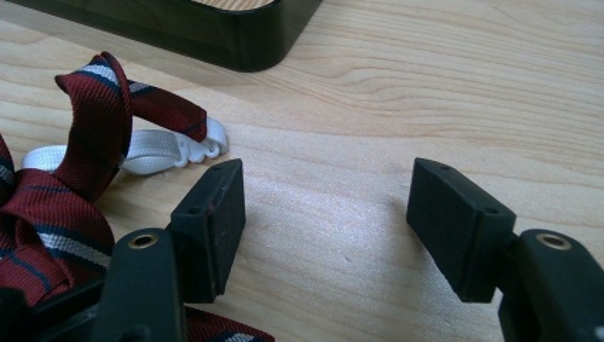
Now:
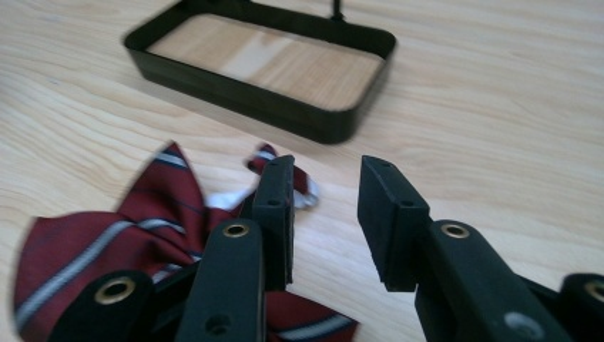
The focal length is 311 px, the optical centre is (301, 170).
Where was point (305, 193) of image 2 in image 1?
[203, 139]
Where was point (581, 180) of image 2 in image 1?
[583, 102]
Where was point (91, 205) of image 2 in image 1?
out of view
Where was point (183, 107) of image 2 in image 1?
[38, 30]
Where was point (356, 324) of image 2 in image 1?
[269, 338]
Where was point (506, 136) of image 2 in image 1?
[486, 50]
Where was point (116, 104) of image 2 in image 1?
out of view
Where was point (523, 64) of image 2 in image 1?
out of view
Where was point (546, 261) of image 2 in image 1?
[544, 213]
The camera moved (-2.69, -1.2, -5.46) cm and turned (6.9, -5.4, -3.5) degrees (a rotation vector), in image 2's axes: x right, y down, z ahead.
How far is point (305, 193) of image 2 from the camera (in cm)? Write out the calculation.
Same point in image 1: (203, 139)
Lens distortion: small
Without the rotation = (203, 139) rotated by (-6.9, 5.4, 3.5) degrees = (236, 172)
Shift in x = 236 − 305 = -69 px
Pixels from centre = 236 − 301 = -65 px
Depth = (focal length × move right − pixels from centre × move ahead) / shift = (311 × (-2.69) − (-65) × (-5.46)) / (-69) = (-836.59 − 354.9) / (-69) = -1191.49 / (-69) = 17.3 cm
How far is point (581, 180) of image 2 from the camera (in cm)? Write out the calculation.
Same point in image 1: (583, 102)
Lens distortion: small
Without the rotation = (583, 102) rotated by (-6.9, 5.4, 3.5) degrees = (639, 155)
Shift in x = 639 − 581 = 58 px
Pixels from centre = 639 − 301 = 338 px
Depth = (focal length × move right − pixels from centre × move ahead) / shift = (311 × (-2.69) − 338 × (-5.46)) / 58 = (-836.59 − (-1845.48)) / 58 = 1008.89 / 58 = 17.4 cm
